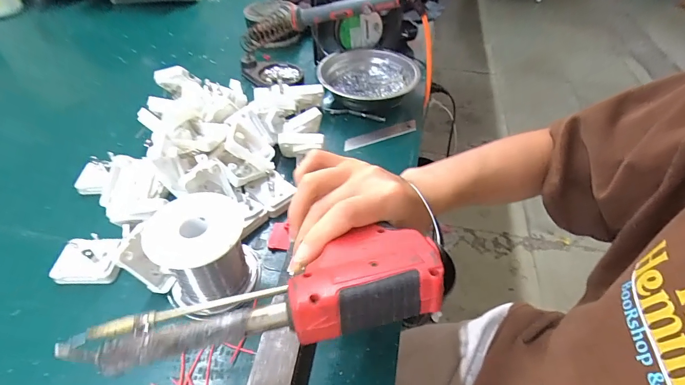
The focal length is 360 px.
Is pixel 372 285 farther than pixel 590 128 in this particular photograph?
No

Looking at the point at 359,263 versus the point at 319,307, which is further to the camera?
the point at 359,263

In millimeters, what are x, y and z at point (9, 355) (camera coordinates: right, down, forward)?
(-236, 116, 254)

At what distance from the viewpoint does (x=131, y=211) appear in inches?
12.20

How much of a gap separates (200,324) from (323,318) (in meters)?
0.059

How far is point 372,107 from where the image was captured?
0.451 metres

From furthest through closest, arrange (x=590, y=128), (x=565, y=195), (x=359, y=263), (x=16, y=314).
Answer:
1. (x=565, y=195)
2. (x=590, y=128)
3. (x=16, y=314)
4. (x=359, y=263)

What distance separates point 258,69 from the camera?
535 mm

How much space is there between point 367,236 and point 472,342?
10.81 inches

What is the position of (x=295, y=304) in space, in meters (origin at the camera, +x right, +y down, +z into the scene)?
(-0.023, 0.054, 0.172)

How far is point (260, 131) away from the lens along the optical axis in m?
0.371

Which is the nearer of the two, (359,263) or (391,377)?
(359,263)

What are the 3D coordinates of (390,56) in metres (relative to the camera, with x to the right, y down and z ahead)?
(0.066, -0.188, 0.496)

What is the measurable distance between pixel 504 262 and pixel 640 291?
3.353 feet

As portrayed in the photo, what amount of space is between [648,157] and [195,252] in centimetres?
33.5

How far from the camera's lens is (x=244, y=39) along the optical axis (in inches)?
20.75

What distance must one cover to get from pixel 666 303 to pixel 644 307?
0.041 ft

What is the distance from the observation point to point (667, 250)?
0.737 ft

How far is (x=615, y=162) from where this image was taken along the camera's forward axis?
0.307 metres

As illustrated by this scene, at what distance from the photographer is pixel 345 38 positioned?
493 millimetres

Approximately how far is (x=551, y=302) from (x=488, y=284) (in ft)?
0.594

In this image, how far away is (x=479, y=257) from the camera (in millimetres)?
1180

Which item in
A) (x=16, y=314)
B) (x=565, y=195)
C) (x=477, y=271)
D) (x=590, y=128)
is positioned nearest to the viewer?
(x=16, y=314)
